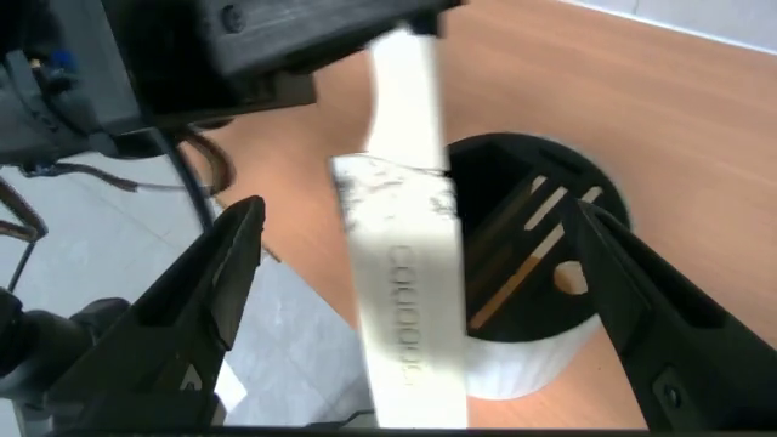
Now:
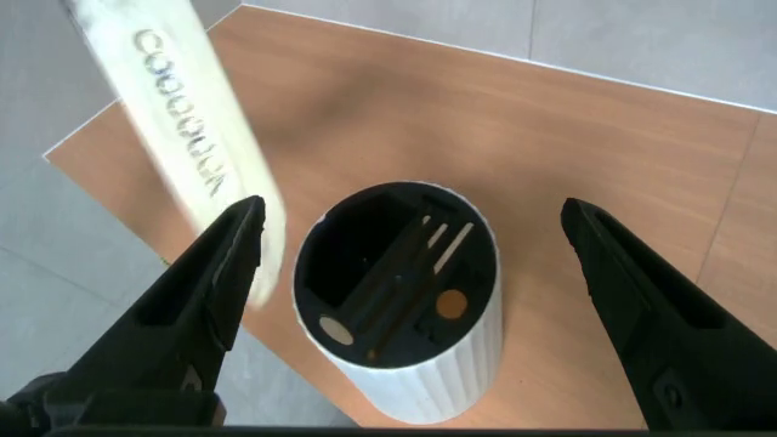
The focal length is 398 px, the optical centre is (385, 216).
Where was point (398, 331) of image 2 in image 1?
[507, 301]
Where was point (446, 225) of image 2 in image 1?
[564, 189]
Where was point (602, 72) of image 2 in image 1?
[723, 34]
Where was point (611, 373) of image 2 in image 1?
hidden
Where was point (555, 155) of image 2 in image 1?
[653, 127]
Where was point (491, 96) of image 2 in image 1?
[581, 55]
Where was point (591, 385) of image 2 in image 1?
hidden
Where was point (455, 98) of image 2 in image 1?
[539, 55]
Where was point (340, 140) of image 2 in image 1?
hidden
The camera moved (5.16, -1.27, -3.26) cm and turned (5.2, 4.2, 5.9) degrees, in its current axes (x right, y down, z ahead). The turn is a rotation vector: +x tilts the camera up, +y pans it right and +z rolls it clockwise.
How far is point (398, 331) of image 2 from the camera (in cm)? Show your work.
Same point in image 1: (507, 301)
Lens distortion: small
Corrected for the turn = (507, 301) rotated by (-5.2, -4.2, -5.9) degrees = (488, 326)
Disparity in x = 488 - 398 = 90 px
Pixels from centre = 488 - 385 = 103 px
Depth = (focal length * move right - pixels from centre * move ahead) / disparity = (398 * 5.16 - 103 * (-3.26)) / 90 = (2053.68 - (-335.78)) / 90 = 2389.46 / 90 = 26.5 cm
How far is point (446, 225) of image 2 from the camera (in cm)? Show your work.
Same point in image 1: (564, 189)
Lens distortion: small
Corrected for the turn = (564, 189) rotated by (-5.2, -4.2, -5.9) degrees = (528, 209)
Disparity in x = 528 - 446 = 82 px
Pixels from centre = 528 - 385 = 143 px
Depth = (focal length * move right - pixels from centre * move ahead) / disparity = (398 * 5.16 - 143 * (-3.26)) / 82 = (2053.68 - (-466.18)) / 82 = 2519.86 / 82 = 30.7 cm
